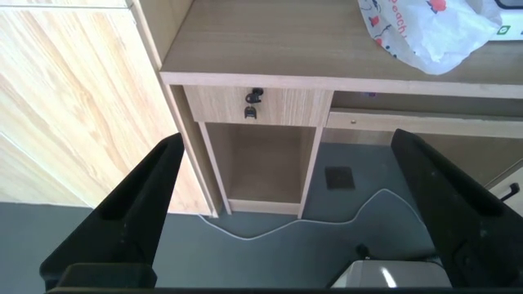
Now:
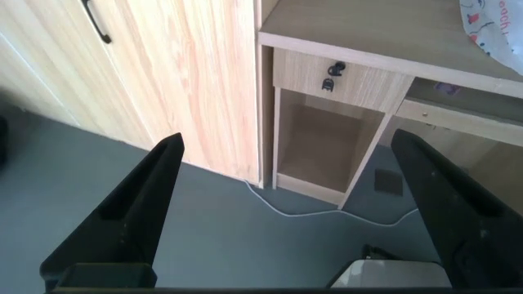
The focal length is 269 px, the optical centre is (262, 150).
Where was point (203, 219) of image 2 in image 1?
[159, 268]
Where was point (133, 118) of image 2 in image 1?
[49, 180]
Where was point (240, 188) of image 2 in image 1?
[193, 223]
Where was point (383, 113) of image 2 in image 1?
[314, 128]
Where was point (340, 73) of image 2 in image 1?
[259, 99]
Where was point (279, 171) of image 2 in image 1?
[229, 197]
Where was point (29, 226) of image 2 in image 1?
out of view
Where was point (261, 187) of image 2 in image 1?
[216, 216]
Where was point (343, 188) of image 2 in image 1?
[298, 198]
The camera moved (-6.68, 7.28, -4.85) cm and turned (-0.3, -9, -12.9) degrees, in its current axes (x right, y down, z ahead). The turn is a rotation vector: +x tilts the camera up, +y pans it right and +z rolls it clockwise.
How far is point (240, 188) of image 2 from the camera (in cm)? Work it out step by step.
Match in image 1: (193, 223)
Lens distortion: small
With the camera's turn undone = (193, 223) rotated by (0.3, 9, 12.9) degrees = (223, 207)
Disparity in y = 207 − 188 = 19 px
Pixels from centre = 207 − 150 = 57 px
Depth = (focal length × move down − pixels from centre × move ahead) / disparity = (269 × 7.28 − 57 × (-4.85)) / 19 = (1958.32 − (-276.45)) / 19 = 2234.77 / 19 = 117.6 cm
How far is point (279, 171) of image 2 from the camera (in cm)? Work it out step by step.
Match in image 1: (229, 197)
Lens distortion: small
With the camera's turn undone = (229, 197) rotated by (0.3, 9, 12.9) degrees = (262, 191)
Disparity in y = 191 − 171 = 20 px
Pixels from centre = 191 − 150 = 41 px
Depth = (focal length × move down − pixels from centre × move ahead) / disparity = (269 × 7.28 − 41 × (-4.85)) / 20 = (1958.32 − (-198.85)) / 20 = 2157.17 / 20 = 107.9 cm
